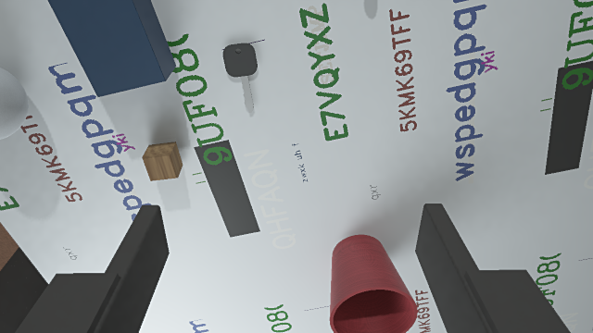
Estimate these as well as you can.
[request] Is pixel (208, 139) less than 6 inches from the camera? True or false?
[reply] false
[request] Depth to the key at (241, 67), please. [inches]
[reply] 12.2 inches
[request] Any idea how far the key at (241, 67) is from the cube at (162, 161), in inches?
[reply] 3.9 inches
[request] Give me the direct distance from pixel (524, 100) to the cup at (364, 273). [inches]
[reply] 7.8 inches
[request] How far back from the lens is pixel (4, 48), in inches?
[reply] 11.7 inches
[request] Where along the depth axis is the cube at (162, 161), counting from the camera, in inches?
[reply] 12.9 inches
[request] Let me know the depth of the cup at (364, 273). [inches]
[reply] 13.9 inches
